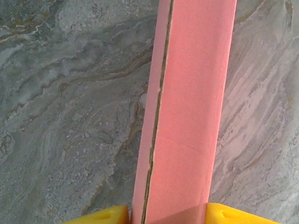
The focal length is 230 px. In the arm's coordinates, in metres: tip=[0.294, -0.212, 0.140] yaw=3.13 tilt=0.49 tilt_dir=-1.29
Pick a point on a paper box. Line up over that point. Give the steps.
Paper box: pixel (186, 108)
Spot straight below the gripper: (165, 217)
Offset right in the image ≈ 0.011 m
Offset up in the image ≈ 0.043 m
Image right, in the arm's axes = (cos(yaw), sin(yaw)) = (cos(3.13), sin(3.13)) = (-1.000, 0.012)
Image up, in the arm's axes = (-sin(yaw), cos(yaw)) = (-0.012, -1.000)
Move = offset right · image right + offset up · image up = 0.011 · (-1.000, 0.012) + 0.043 · (-0.012, -1.000) = (-0.012, -0.043) m
Goal = tip + move = (0.294, -0.212) + (-0.012, -0.043) = (0.282, -0.255) m
Distance to move = √((-0.012)² + (-0.043)²) = 0.045 m
Lined up already (within 0.02 m)? 0.045 ≥ 0.02, so no
